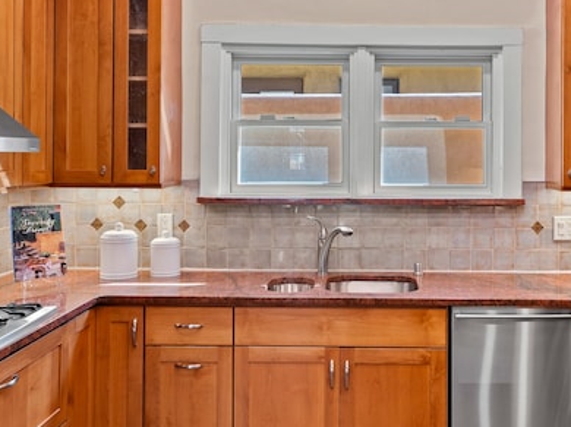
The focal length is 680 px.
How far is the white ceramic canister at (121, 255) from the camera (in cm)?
316.4
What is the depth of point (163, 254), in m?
3.213
